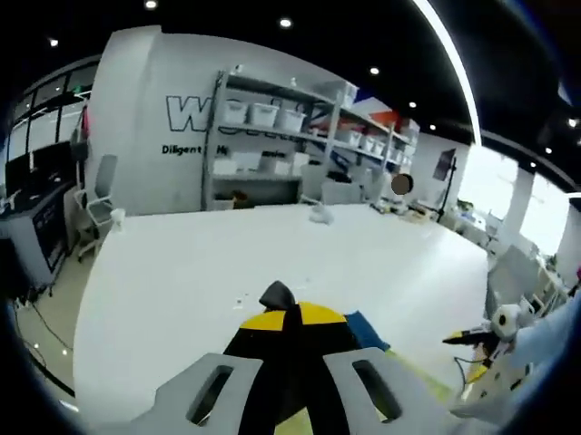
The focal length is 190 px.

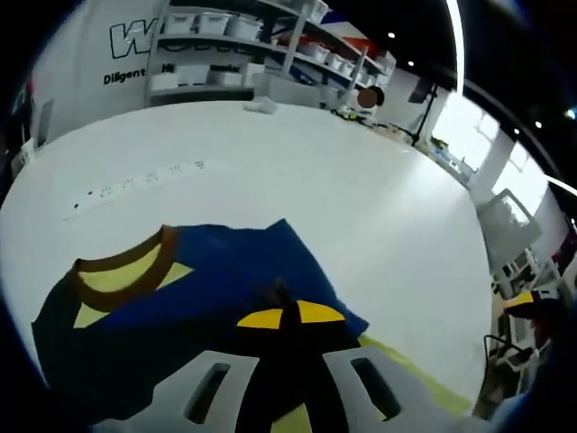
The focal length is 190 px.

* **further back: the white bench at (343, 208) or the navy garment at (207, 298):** The white bench.
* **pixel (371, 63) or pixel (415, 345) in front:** Pixel (415, 345).
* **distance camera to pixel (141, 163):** 246 mm.
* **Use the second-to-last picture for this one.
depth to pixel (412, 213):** 1536 mm.
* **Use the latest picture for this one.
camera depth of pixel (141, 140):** 305 mm.
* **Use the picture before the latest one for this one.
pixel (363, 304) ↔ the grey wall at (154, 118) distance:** 2619 mm.
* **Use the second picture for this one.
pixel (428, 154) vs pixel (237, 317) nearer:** Pixel (237, 317).
